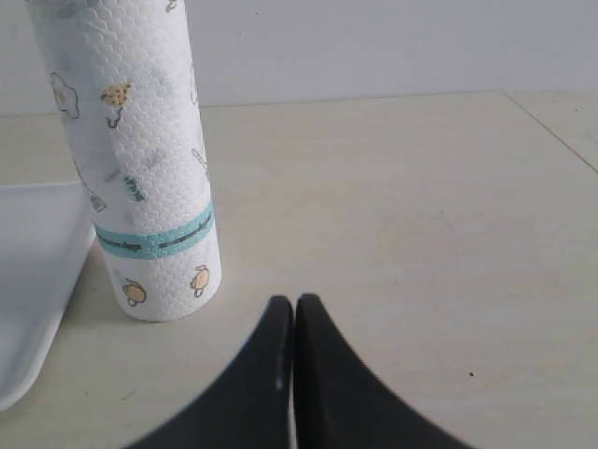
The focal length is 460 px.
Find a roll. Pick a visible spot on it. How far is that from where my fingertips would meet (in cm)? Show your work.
Where the fingertips would meet: pixel (295, 327), depth: about 12.0 cm
Roll: pixel (140, 159), depth: about 26.9 cm
Ahead = object depth - fingertip depth = 26.9 - 12.0 = 14.9 cm
Right of the fingertips: about -9.1 cm
Down from the fingertips: about -5.8 cm
Straight-line distance = sqrt(ahead^2 + right^2 + down^2) = sqrt(14.9^2 + (-9.1)^2 + (-5.8)^2) = 18.4 cm
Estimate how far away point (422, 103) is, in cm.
66.8
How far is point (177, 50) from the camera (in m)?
0.256
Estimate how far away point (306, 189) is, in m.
0.488
